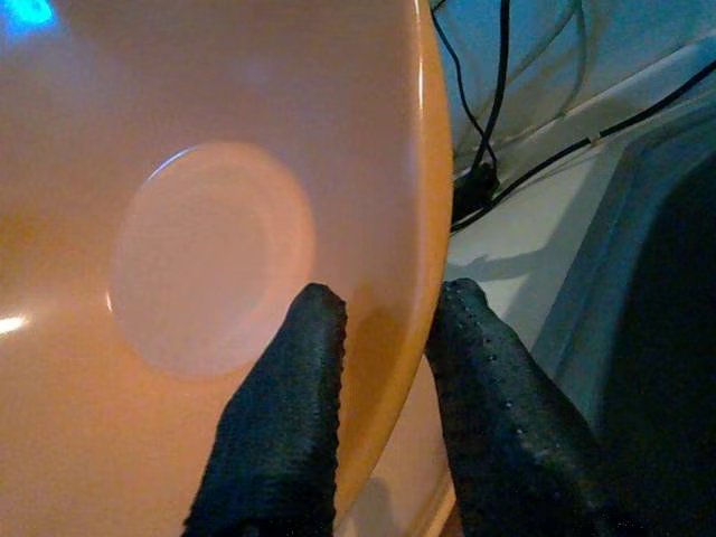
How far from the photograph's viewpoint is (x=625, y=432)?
17.0 cm

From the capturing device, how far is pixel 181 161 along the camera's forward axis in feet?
0.592

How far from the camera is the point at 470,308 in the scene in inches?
3.17

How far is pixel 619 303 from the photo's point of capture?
0.219 m

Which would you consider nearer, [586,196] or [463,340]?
[463,340]

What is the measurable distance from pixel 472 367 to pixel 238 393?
0.037 m

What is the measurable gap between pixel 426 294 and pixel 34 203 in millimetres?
177

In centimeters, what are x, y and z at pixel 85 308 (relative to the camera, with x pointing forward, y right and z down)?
(18.4, -11.3, 1.8)

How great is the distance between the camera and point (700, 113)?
32.8cm

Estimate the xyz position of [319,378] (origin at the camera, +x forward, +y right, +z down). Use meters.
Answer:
(0.067, -0.006, 0.017)

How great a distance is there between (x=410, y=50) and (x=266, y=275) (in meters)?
0.092

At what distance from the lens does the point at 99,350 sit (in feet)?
0.580

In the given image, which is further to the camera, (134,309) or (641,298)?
(641,298)

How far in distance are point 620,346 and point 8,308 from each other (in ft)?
0.857

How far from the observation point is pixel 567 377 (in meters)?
0.189

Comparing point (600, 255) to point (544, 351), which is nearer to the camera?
point (544, 351)

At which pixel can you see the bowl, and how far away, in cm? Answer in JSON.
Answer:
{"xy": [203, 168], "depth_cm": 17.6}

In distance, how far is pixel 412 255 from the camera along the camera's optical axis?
3.44 inches
